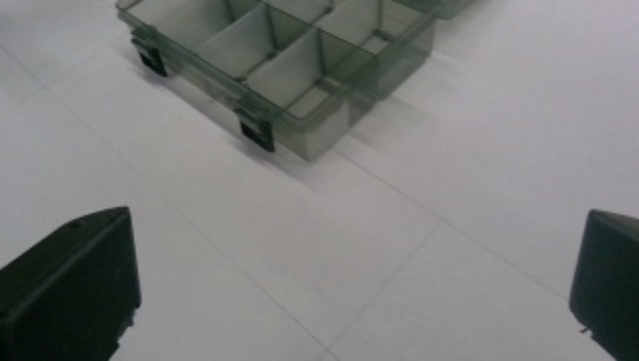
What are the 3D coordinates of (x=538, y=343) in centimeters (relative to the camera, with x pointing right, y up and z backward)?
(10.0, -7.5, -20.0)

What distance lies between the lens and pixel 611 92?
0.28m

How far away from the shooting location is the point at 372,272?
0.749 feet

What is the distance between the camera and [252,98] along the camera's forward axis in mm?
255

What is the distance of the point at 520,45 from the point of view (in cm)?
31.1

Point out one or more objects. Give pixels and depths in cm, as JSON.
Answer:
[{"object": "box", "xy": [309, 33], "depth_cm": 27.6}]

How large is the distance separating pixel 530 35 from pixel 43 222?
1.144ft

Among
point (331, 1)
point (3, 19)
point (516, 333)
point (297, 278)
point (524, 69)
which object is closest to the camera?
point (516, 333)

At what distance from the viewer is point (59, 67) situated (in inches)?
14.12

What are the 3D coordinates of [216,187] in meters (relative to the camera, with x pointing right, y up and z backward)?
(-0.064, -0.005, -0.272)

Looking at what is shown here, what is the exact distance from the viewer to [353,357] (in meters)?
0.20

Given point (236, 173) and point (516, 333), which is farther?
point (236, 173)

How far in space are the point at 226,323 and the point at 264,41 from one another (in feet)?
0.65

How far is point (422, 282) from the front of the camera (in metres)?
0.22

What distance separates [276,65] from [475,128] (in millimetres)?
127

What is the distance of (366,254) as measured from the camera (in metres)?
0.23

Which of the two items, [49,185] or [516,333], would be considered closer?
[516,333]

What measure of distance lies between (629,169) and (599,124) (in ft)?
0.11
